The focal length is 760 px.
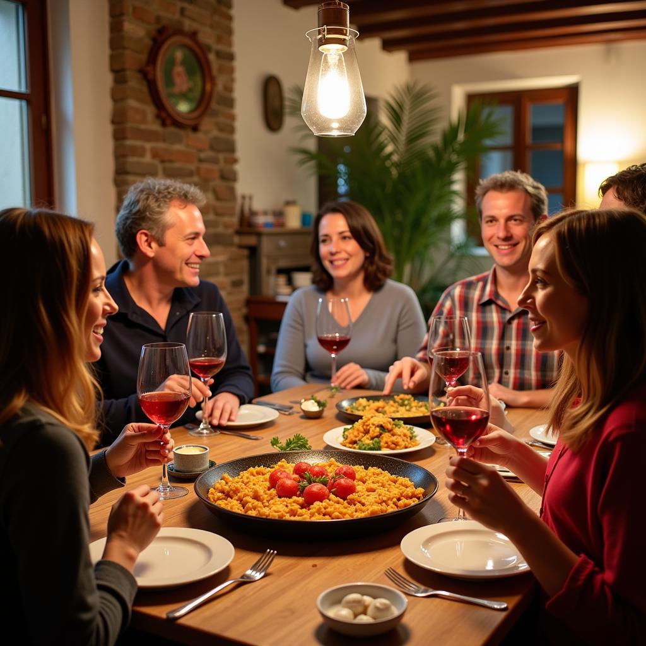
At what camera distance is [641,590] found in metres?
1.07

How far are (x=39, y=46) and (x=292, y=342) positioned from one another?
209 cm

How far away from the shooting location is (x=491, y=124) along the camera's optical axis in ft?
18.5

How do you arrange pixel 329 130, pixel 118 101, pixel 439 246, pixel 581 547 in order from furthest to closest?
1. pixel 439 246
2. pixel 118 101
3. pixel 329 130
4. pixel 581 547

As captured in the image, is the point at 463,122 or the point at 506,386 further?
the point at 463,122

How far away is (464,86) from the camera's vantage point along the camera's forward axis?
7309mm

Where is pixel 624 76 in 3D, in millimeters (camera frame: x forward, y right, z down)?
(6574, 2605, -2130)

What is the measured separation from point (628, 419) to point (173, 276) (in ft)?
5.98

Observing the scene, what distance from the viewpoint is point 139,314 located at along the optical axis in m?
2.56

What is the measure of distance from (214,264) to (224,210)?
0.37 meters

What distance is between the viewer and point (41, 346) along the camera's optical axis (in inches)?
42.9

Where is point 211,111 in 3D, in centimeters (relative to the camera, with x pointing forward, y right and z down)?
(476, -70, -132)

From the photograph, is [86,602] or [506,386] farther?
[506,386]

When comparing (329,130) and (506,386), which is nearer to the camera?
(329,130)

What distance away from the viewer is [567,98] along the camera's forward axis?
23.1ft

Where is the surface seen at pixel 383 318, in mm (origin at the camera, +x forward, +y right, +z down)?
(3244, 257, -20)

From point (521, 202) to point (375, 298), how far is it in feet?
2.68

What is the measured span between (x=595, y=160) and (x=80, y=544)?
6522mm

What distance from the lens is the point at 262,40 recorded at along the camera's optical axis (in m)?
5.36

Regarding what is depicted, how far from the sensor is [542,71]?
6.92 metres

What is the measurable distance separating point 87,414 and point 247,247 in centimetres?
400

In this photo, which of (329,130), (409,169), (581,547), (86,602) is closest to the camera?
(86,602)

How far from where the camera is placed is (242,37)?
16.9 feet
